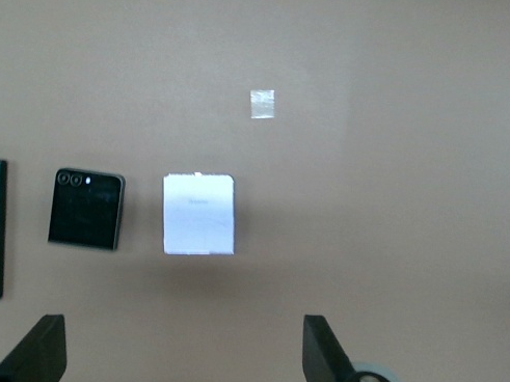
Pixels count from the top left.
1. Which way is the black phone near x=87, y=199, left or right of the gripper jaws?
Left for the black phone near x=87, y=199.
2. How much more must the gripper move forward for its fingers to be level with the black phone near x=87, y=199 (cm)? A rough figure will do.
26 centimetres ahead.
